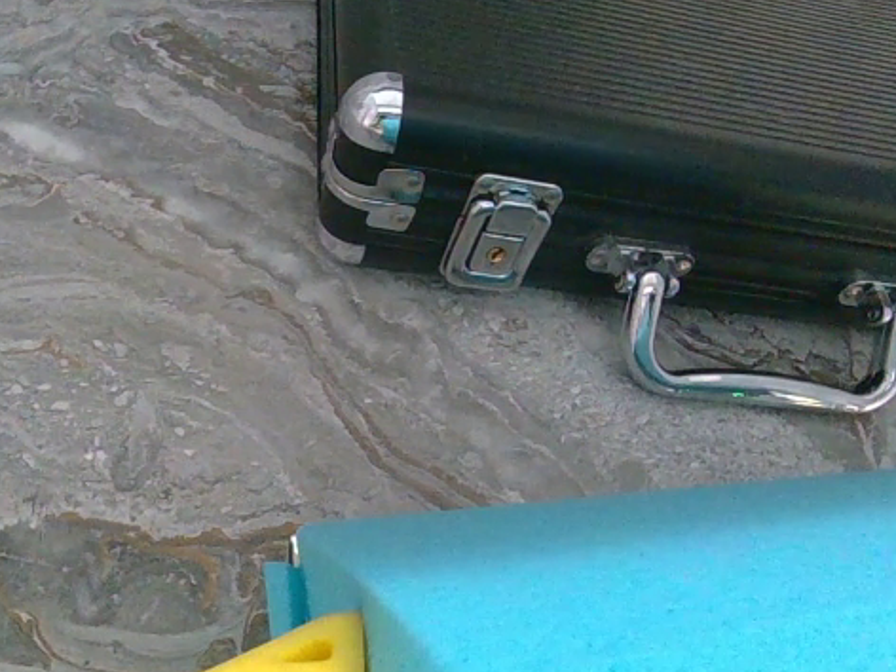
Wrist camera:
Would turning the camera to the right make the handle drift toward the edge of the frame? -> No
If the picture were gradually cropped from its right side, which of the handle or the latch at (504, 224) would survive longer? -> The latch
